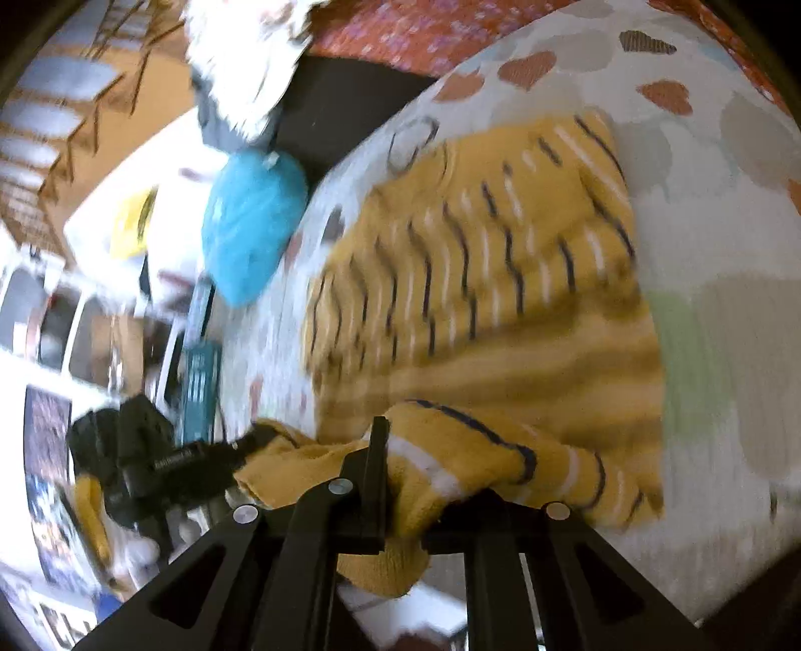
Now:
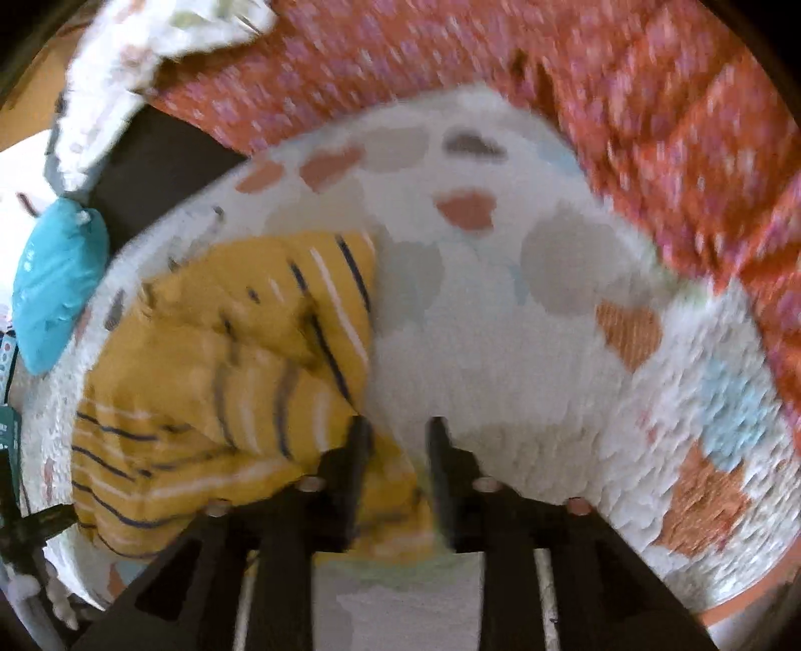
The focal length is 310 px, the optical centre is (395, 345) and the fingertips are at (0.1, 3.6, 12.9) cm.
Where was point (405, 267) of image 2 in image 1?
[636, 143]
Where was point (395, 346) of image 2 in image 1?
[650, 202]
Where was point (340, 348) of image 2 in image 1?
[611, 203]
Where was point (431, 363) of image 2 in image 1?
[683, 217]
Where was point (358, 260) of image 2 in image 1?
[601, 136]
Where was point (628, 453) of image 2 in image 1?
out of view
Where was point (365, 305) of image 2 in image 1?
[619, 171]
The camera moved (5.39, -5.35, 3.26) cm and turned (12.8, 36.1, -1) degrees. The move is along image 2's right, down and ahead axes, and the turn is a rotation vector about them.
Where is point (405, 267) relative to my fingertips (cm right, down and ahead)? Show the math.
Match in image 1: (636, 143)
Lens distortion: too large to triangulate
Estimated depth ≈ 23.1 cm
Right of the camera = (x − centre x) × depth / focal length = (405 − 395) × 23.1 / 310 = 0.7 cm
Down from the camera = (y − centre y) × depth / focal length = (267 − 345) × 23.1 / 310 = -5.8 cm
Offset = (right, down, depth) − fingertips = (0.7, -5.8, 23.1) − (0.1, 3.6, 12.9) = (0.6, -9.4, 10.2) cm
Between the fingers? no
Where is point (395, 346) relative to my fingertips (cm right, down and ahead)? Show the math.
Match in image 1: (650, 202)
Lens distortion: too large to triangulate
Estimated depth ≈ 20.5 cm
Right of the camera = (x − centre x) × depth / focal length = (395 − 395) × 20.5 / 310 = 0.0 cm
Down from the camera = (y − centre y) × depth / focal length = (346 − 345) × 20.5 / 310 = 0.1 cm
Offset = (right, down, depth) − fingertips = (0.0, 0.1, 20.5) − (0.1, 3.6, 12.9) = (-0.1, -3.5, 7.6) cm
Between the fingers? no
